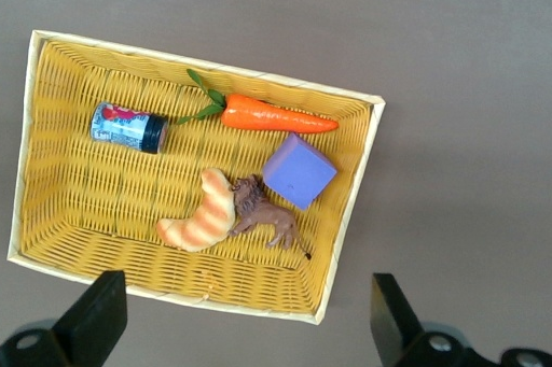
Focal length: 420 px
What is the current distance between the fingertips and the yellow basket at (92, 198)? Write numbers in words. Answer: forty-five centimetres
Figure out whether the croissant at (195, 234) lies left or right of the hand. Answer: left
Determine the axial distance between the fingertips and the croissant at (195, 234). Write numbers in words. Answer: thirty-five centimetres
